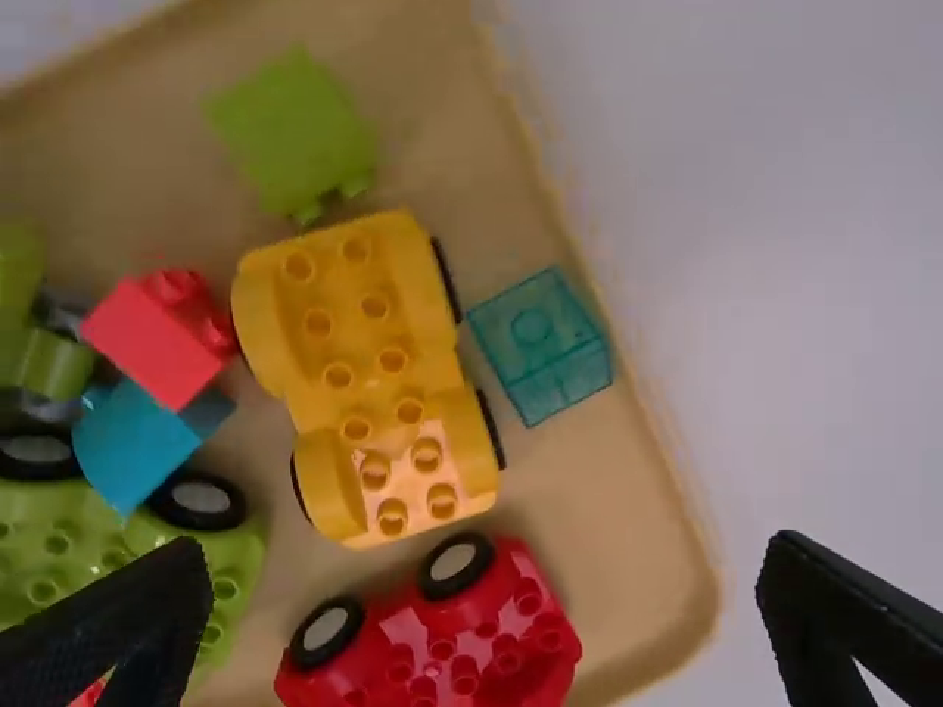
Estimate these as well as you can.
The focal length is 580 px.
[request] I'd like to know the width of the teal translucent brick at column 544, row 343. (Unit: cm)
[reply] approximately 3.7 cm
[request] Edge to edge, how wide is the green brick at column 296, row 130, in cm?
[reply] approximately 3.5 cm
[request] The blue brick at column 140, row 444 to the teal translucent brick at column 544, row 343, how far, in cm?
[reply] approximately 11.8 cm
